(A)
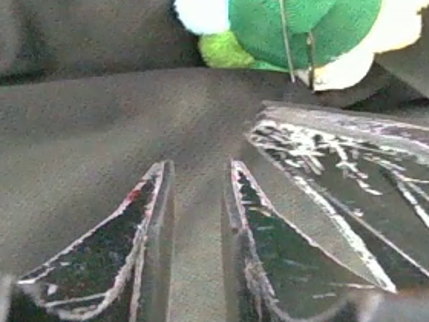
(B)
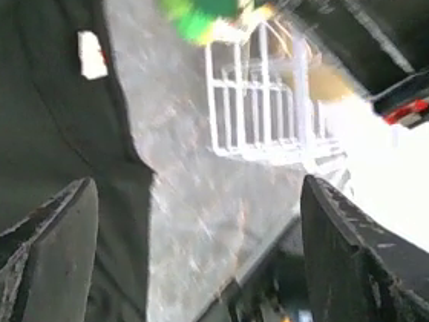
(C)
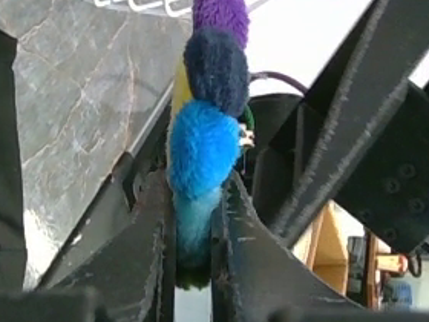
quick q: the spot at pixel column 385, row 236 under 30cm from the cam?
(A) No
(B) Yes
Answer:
(B) Yes
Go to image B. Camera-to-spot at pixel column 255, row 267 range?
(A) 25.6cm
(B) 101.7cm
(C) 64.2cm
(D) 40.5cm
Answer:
(C) 64.2cm
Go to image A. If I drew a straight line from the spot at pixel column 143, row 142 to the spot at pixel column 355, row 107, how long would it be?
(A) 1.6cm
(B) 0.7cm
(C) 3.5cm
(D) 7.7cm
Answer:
(D) 7.7cm
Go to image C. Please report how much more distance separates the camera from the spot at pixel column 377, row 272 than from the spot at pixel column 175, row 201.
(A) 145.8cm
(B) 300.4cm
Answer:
(B) 300.4cm
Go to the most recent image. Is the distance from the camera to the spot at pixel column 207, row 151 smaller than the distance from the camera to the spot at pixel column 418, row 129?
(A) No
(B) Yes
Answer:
(B) Yes
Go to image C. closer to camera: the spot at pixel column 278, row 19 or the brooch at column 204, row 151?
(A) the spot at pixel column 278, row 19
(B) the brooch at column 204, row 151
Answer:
(B) the brooch at column 204, row 151
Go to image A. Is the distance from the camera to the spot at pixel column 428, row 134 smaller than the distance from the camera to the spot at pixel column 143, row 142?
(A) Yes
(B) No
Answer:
(A) Yes
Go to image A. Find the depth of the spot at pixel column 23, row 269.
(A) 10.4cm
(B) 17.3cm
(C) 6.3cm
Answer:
(B) 17.3cm
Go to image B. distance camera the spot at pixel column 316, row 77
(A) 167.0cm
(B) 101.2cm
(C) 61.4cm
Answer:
(C) 61.4cm
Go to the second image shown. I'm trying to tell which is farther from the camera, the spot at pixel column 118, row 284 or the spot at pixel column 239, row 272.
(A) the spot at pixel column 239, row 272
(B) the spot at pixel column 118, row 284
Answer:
(A) the spot at pixel column 239, row 272
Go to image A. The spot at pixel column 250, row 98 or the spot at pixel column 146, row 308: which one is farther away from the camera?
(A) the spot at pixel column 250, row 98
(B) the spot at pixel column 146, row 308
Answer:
(A) the spot at pixel column 250, row 98
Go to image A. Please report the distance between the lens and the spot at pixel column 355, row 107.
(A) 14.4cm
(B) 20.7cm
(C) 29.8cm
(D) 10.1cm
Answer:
(B) 20.7cm
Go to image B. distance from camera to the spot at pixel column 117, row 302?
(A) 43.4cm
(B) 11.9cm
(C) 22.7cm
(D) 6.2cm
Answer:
(A) 43.4cm
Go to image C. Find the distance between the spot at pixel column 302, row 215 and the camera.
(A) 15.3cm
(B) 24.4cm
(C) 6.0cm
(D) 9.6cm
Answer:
(A) 15.3cm
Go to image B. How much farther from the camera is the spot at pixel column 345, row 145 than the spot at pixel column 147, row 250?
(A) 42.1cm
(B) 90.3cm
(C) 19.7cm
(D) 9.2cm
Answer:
(A) 42.1cm
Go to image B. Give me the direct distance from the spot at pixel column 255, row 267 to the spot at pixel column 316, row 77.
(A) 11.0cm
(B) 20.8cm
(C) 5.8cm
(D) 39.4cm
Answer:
(B) 20.8cm
